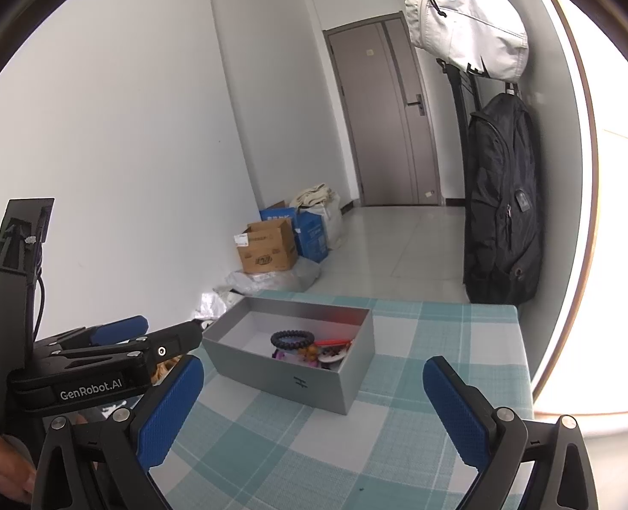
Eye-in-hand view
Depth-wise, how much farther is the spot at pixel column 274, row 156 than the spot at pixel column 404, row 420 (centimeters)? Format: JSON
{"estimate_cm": 145.4}
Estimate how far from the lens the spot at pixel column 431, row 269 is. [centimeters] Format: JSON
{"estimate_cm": 125.7}
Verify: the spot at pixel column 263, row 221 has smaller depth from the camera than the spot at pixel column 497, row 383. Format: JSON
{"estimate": false}
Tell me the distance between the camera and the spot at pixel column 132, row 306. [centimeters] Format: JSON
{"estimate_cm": 87.5}
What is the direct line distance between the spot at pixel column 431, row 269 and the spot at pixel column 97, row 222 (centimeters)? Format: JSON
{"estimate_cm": 152.6}
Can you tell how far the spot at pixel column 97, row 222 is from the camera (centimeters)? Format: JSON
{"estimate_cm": 74.6}
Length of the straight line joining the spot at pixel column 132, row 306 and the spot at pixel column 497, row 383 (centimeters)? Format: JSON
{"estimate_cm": 115.6}
